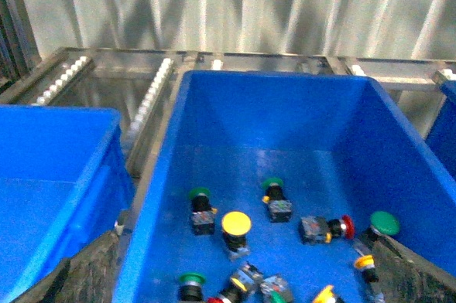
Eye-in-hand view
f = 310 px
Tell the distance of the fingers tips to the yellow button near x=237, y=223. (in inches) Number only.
13.2
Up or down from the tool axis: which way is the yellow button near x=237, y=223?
down
